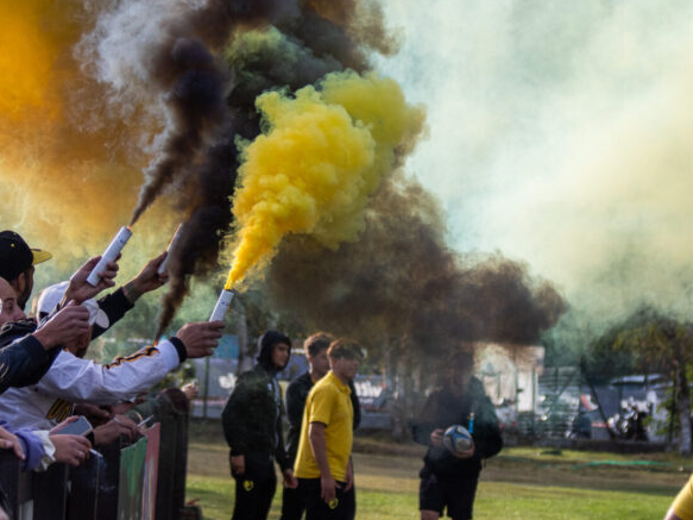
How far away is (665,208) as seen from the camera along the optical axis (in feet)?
60.9

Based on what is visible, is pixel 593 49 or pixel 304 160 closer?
pixel 304 160

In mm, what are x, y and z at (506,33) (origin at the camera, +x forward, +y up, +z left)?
(19489, 3778, -2685)

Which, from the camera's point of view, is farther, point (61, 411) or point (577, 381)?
point (577, 381)

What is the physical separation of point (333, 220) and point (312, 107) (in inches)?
39.6

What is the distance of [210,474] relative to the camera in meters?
20.0

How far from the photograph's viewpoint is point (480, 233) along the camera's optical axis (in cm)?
2132

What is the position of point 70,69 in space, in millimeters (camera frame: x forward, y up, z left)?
(11688, 1907, 2766)

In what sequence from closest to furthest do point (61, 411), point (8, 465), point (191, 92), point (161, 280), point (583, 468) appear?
1. point (8, 465)
2. point (61, 411)
3. point (161, 280)
4. point (191, 92)
5. point (583, 468)

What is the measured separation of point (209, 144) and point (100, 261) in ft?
15.4

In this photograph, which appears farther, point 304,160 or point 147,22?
point 147,22

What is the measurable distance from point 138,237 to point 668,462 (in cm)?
1890

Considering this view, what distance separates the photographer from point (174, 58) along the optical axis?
11.2 m

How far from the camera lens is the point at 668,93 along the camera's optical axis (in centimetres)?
1804

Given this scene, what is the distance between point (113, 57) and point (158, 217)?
162 cm

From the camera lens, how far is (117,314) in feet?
22.0

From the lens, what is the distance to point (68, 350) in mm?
5716

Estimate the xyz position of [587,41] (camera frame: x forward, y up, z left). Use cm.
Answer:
(1905, 357, -394)

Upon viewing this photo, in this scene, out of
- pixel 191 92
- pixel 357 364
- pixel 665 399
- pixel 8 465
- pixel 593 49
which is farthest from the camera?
pixel 665 399

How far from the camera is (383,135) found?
10.8 metres

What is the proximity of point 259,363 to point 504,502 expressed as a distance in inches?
340

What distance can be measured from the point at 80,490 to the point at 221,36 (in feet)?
23.9

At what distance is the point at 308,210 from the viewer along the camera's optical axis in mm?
8960
